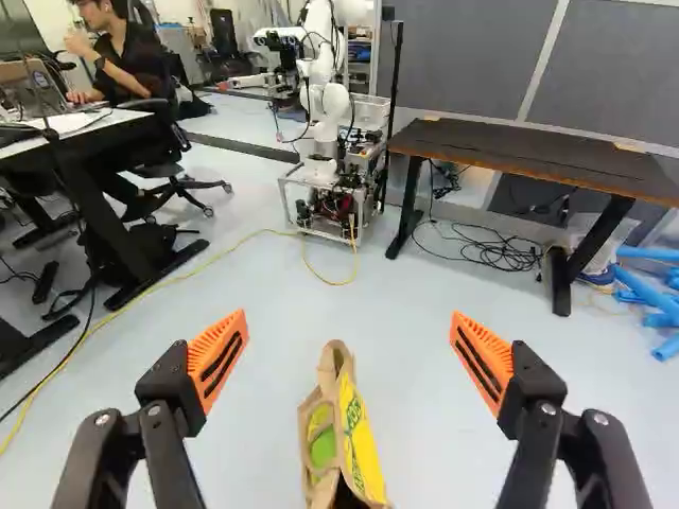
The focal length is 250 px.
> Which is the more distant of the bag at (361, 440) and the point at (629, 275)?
The point at (629, 275)
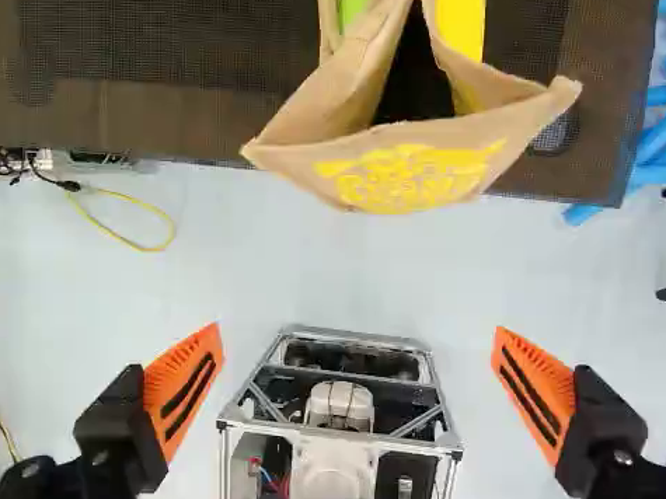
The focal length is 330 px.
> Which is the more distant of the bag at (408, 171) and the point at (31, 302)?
The point at (31, 302)
